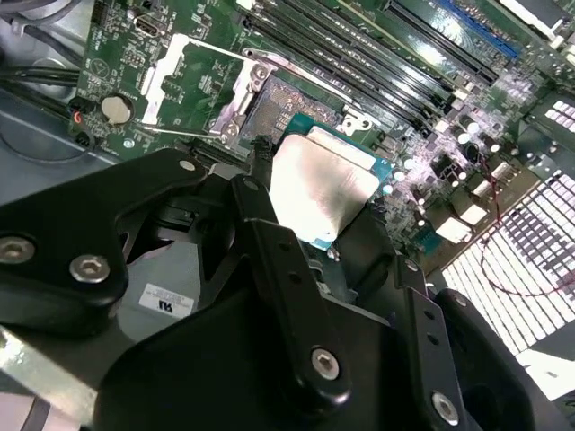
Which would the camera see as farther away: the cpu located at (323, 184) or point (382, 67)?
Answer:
point (382, 67)
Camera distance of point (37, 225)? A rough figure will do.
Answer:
0.06 meters
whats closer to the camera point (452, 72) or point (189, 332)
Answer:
point (189, 332)
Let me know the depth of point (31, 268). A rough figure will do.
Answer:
0.06 meters
